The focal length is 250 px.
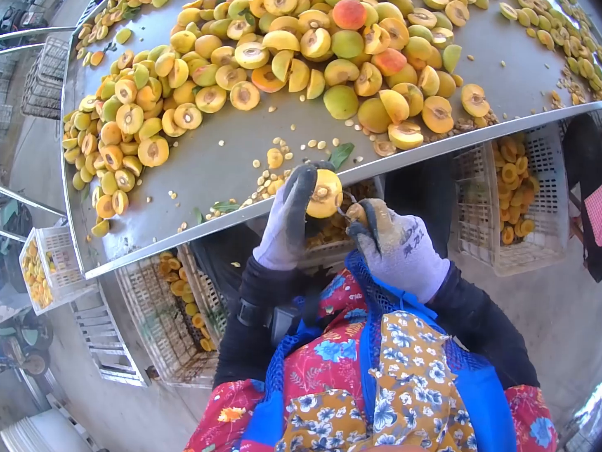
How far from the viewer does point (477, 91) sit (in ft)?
1.149

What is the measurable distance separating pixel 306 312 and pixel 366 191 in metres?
0.453

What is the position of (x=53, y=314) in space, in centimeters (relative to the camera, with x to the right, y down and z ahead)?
(-240.3, 88.0, 145.5)

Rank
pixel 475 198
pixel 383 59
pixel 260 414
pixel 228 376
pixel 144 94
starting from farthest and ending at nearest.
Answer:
pixel 475 198, pixel 144 94, pixel 383 59, pixel 228 376, pixel 260 414

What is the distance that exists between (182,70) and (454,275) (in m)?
0.573

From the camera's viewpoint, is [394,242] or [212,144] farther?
[212,144]

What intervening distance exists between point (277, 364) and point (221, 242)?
320 millimetres

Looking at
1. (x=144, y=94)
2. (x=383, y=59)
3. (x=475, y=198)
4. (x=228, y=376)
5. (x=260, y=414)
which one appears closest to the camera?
(x=260, y=414)

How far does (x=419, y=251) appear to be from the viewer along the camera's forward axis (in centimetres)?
27.1

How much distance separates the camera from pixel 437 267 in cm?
28.2

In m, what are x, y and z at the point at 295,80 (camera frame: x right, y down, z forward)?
(-0.004, -0.255, 0.393)

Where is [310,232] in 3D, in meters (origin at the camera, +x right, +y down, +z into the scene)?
(0.033, 0.022, 0.881)

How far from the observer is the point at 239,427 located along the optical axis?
0.215 meters

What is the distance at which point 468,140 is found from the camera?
0.350 meters

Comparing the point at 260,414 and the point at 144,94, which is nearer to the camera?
the point at 260,414

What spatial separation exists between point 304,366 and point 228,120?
455 millimetres

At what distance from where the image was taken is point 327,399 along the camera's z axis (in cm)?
18.4

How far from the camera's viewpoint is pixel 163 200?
0.506 m

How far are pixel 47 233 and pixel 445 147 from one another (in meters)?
1.395

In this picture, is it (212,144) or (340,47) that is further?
(212,144)

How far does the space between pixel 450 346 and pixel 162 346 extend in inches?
38.35

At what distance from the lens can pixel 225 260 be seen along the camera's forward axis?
52.0 cm

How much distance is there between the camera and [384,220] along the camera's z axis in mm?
272
